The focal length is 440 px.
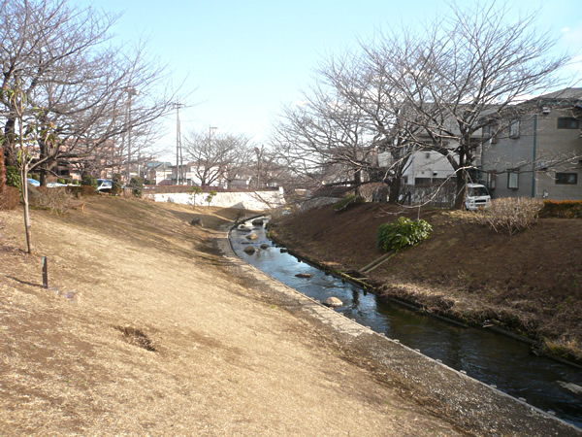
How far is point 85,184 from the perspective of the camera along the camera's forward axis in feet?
93.5

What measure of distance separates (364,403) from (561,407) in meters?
3.51

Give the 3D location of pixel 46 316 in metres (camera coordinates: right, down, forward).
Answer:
(-3.30, 1.31, 5.90)

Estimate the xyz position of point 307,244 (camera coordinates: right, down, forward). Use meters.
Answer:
(0.92, 1.39, 23.67)

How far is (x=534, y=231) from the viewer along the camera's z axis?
13016mm

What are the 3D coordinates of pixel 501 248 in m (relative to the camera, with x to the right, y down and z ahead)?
(6.28, 0.88, 13.04)

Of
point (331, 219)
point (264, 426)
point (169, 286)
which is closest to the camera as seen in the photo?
point (264, 426)

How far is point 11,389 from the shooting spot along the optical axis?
13.0 ft

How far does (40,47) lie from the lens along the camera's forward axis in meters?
12.4

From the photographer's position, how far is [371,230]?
19984 millimetres

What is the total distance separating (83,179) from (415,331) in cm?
2261

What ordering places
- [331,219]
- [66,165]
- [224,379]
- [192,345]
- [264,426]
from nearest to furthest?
[264,426]
[224,379]
[192,345]
[66,165]
[331,219]

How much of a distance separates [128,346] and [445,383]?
207 inches

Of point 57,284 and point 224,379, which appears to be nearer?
point 224,379

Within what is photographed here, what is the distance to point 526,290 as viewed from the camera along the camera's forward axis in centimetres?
1092

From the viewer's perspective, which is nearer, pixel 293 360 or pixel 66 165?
pixel 293 360

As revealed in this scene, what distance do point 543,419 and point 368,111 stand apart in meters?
13.7

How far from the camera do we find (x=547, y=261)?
1134cm

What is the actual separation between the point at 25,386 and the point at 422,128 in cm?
1627

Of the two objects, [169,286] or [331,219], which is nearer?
[169,286]

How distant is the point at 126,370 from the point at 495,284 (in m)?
10.1

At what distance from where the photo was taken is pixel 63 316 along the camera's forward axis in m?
6.14

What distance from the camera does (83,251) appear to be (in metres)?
11.2
